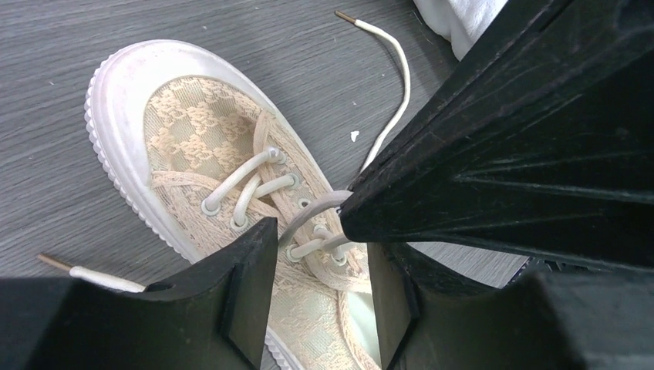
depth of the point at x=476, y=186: 3 in
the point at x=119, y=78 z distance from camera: 6 in
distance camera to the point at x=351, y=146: 10 in
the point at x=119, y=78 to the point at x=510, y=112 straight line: 6 in
